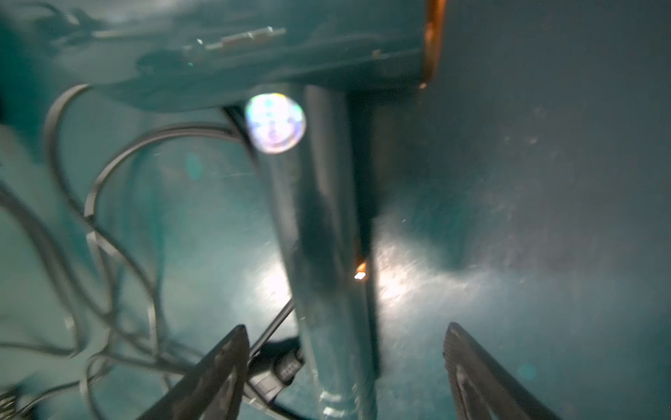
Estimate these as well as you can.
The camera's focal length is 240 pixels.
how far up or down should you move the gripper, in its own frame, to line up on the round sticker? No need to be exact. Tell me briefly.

A correction of 3 inches up.

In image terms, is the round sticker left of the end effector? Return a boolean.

true

